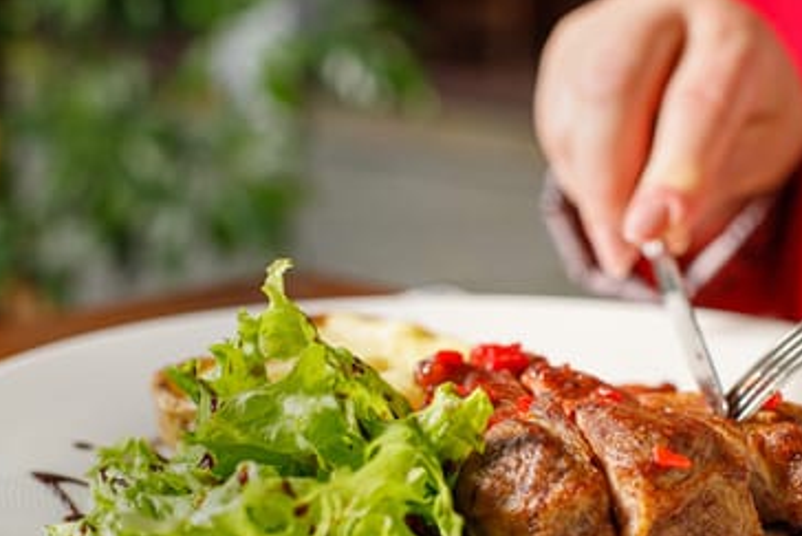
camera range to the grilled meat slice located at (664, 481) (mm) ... 529
